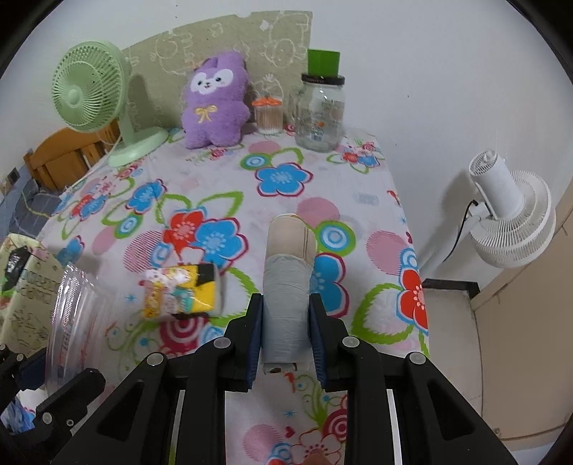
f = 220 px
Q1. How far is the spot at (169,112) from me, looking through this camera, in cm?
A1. 45.0 cm.

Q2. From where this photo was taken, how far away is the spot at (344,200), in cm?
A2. 28.3 cm.

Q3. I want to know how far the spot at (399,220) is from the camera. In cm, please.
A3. 26.3 cm.

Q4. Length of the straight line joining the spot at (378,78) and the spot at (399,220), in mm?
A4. 335 mm.

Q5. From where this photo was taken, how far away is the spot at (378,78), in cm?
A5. 33.8 cm.

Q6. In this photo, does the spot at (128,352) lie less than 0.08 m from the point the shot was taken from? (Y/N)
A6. N.

